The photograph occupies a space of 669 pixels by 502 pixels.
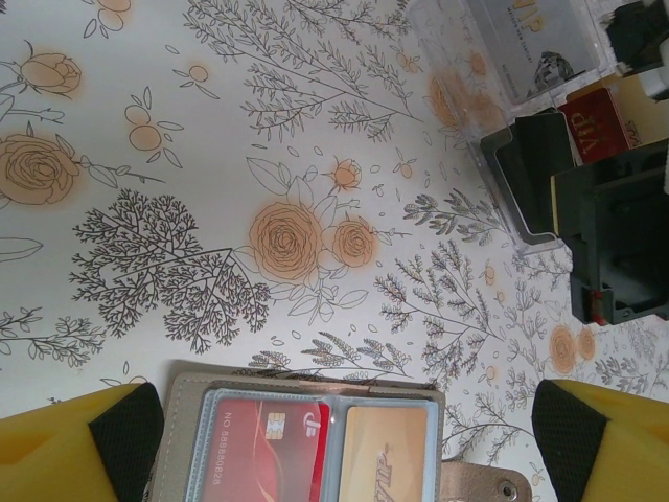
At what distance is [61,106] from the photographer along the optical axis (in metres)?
0.157

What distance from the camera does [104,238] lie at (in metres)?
0.159

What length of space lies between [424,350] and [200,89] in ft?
0.618

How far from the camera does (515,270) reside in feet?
1.018

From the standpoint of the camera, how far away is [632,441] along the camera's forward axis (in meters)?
0.062

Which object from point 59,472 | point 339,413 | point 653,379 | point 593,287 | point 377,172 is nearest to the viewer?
point 59,472

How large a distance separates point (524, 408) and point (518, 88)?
23.3cm

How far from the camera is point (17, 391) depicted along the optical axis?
0.138 meters

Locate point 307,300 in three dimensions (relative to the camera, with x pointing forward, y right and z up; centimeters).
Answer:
(20.6, -1.5, -2.5)

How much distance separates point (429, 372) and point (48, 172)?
21.6 cm

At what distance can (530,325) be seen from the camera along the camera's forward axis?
1.021 ft

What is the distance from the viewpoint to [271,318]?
19.4 cm

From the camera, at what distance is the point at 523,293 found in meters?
0.312

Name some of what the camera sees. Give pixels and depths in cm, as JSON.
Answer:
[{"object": "red card", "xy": [267, 450], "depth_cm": 17.3}, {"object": "orange-gold card", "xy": [382, 455], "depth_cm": 20.7}, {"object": "worktop", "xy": [157, 156], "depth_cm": 17.5}, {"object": "card holder", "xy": [194, 392], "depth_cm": 16.5}]

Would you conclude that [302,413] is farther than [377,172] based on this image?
No

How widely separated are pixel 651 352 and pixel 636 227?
371 millimetres

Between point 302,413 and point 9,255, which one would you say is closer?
point 9,255

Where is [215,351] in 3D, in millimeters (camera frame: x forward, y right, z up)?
(177, -53, -44)
